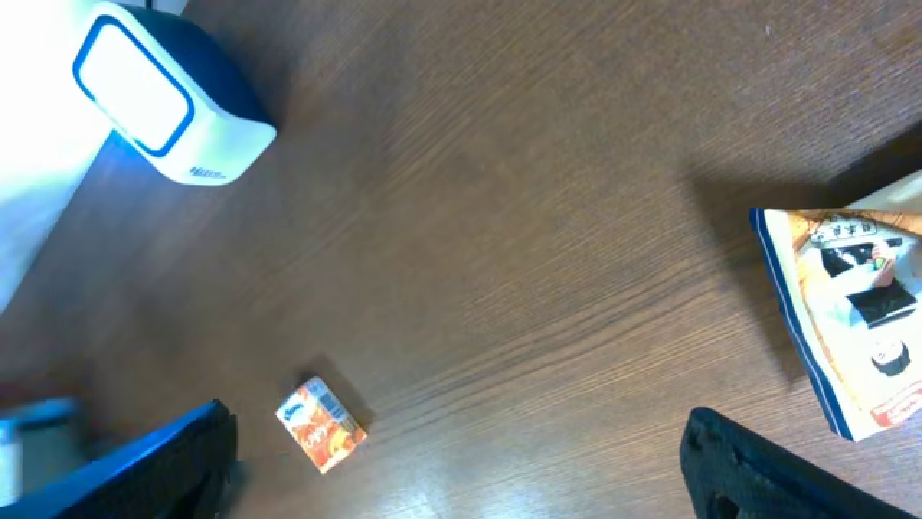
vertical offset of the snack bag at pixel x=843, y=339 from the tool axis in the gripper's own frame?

Down by 2.1 in.

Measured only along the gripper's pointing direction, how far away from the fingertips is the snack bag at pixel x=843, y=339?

4.4 in.

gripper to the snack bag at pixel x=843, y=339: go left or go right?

Right.

